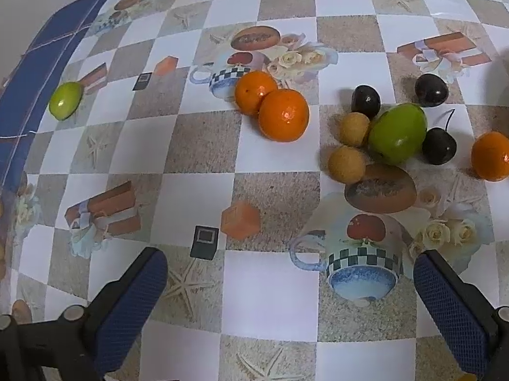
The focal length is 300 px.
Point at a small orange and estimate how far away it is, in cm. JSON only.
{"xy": [254, 85], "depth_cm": 23.1}
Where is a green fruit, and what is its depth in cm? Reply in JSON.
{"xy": [397, 135], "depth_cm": 19.4}
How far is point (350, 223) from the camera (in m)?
0.202
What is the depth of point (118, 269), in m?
0.209
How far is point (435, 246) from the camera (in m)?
0.185
